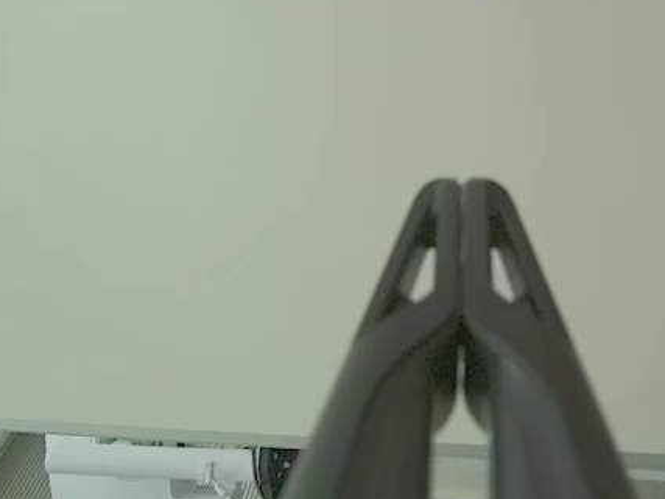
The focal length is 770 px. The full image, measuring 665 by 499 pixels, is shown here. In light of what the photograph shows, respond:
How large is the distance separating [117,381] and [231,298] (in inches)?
8.68

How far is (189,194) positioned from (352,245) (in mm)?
184

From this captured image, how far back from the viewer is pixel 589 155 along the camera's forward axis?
740 mm

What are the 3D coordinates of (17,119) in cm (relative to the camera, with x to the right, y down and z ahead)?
(-32.2, -13.8, 84.1)

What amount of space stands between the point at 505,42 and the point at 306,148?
0.24 meters

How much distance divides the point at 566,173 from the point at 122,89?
1.505 ft

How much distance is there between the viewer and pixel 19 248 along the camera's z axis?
0.95 meters

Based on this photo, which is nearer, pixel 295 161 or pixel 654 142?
pixel 654 142

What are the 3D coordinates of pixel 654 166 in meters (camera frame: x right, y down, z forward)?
(0.327, -0.083, 0.733)

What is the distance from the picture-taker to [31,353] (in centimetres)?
104.9

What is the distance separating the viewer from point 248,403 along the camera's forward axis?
103.7 cm

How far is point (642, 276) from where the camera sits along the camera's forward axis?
815 mm

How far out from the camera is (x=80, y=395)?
1.08 m

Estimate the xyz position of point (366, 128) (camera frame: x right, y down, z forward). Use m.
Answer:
(0.034, -0.123, 0.773)

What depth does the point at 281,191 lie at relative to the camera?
0.84 metres

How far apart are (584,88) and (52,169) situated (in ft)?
1.87

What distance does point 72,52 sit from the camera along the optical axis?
2.572 ft

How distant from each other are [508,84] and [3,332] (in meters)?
0.70

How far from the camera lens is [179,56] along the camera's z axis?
2.513ft
